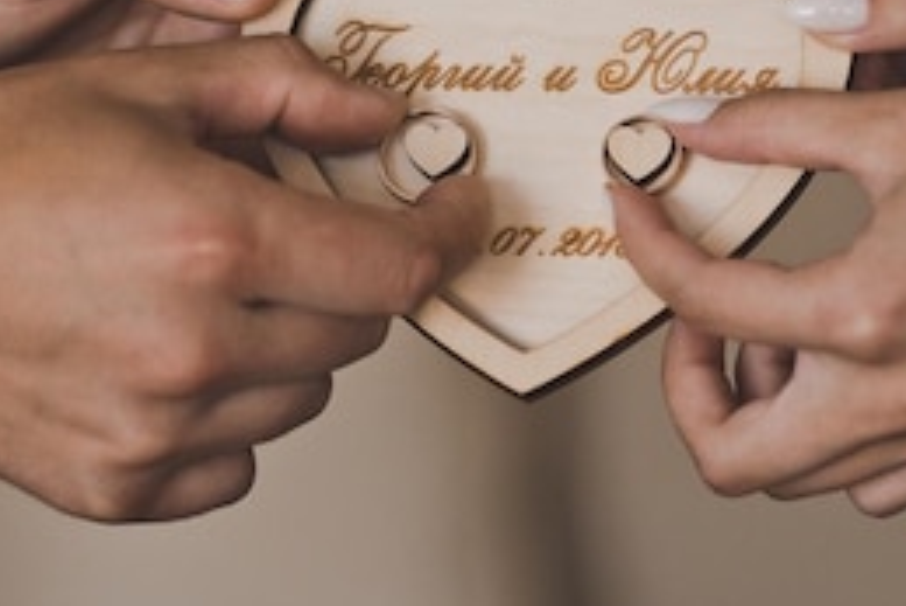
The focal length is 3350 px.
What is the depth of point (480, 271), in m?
0.79
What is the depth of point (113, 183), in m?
0.74
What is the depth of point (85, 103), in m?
0.76
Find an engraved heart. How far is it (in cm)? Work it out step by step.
Position in the image: (550, 89)
Edge pixels: (257, 26), (844, 82)
Size in the image = sqrt((844 - 257)^2 + (82 - 26)^2) = 590 px
Physical size: about 14.0 cm
Depth = focal length * physical size / size in the image = 3350 * 14.0 / 590 = 79.5 cm
